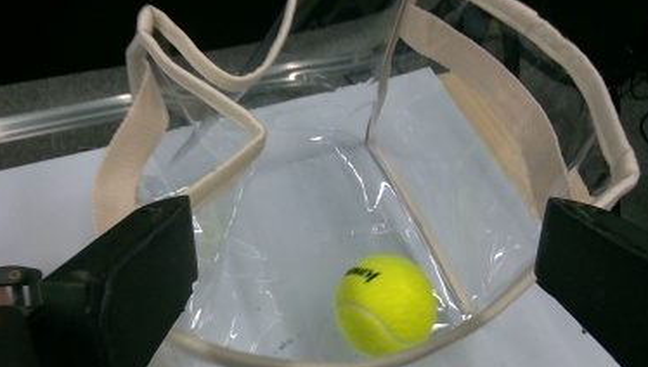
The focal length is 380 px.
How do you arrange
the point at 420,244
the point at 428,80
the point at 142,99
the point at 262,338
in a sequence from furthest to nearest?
the point at 428,80 > the point at 420,244 > the point at 262,338 > the point at 142,99

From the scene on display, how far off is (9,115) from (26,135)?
0.363 ft

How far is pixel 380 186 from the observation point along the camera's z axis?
1.243 ft

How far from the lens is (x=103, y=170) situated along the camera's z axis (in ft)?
0.704

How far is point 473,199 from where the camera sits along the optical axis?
37.8cm

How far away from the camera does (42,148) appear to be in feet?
3.790

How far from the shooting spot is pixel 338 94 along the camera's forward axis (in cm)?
43.6

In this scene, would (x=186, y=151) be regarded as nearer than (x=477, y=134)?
Yes

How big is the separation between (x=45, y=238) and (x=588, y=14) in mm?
1676

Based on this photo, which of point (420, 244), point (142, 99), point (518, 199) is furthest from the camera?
point (518, 199)

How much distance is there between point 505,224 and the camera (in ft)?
1.200

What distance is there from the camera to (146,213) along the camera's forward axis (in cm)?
8.1

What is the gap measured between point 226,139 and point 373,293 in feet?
0.755

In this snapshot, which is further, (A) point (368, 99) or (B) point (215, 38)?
(B) point (215, 38)

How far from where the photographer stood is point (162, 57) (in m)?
0.185

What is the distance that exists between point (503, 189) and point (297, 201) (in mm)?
213

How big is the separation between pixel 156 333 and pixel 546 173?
0.215 meters

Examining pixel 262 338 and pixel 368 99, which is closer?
pixel 262 338

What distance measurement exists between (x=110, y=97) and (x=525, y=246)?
4.343 ft

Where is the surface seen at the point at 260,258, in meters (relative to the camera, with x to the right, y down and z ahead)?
(-0.056, 0.067, 0.335)

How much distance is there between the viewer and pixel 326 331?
30.6 centimetres

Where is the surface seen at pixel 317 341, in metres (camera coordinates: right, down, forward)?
(-0.005, 0.128, 0.302)

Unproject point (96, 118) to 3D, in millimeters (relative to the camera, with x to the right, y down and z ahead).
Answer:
(-725, -207, 1215)
